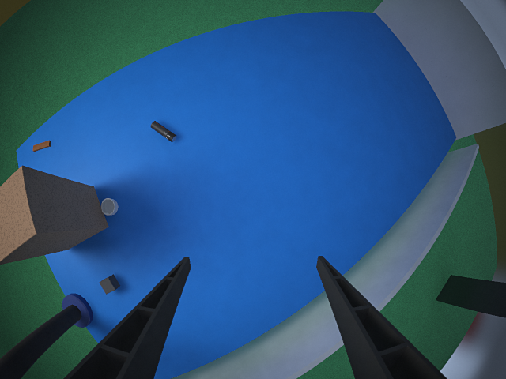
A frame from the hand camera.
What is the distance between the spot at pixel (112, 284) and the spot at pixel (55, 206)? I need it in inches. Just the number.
8.5
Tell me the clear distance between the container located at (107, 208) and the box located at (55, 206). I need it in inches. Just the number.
0.3
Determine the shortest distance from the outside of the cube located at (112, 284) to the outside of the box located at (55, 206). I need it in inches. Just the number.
3.9
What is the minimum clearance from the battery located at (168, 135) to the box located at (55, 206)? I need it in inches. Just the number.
7.6
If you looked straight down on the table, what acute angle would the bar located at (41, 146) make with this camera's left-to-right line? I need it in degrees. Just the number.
8
